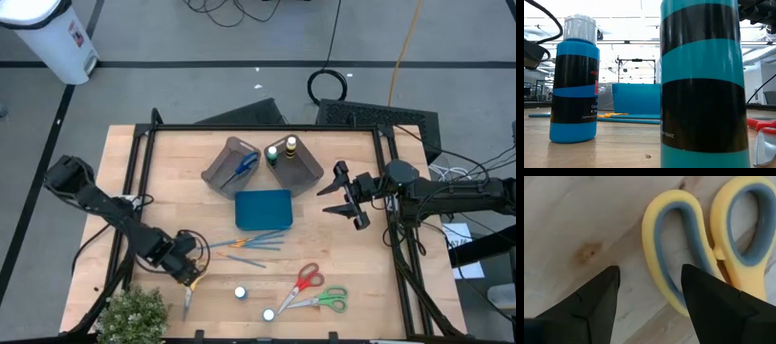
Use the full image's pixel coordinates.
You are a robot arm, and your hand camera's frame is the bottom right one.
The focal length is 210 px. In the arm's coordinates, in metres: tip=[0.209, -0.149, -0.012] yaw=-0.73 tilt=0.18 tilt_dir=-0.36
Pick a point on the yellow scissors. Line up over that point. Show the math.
Yellow scissors: pixel (733, 264)
Going straight down, the gripper lands at: (647, 271)
Gap right in the picture ~ 0.043 m
Gap up in the picture ~ 0.005 m
Picture right, in the arm's axes = (cos(yaw), sin(yaw)) = (cos(-0.73), sin(-0.73)) = (0.745, -0.667)
Picture up, in the arm's axes = (-sin(yaw), cos(yaw)) = (0.667, 0.745)
Move = gap right * picture right + gap up * picture up = 0.043 * (0.745, -0.667) + 0.005 * (0.667, 0.745) = (0.035, -0.025) m
Goal = tip + move = (0.209, -0.149) + (0.035, -0.025) = (0.244, -0.174) m
Length of the move = sqrt(0.035**2 + (-0.025)**2) = 0.043 m
Lined up before the move (within 0.02 m)? 0.043 >= 0.02, so no
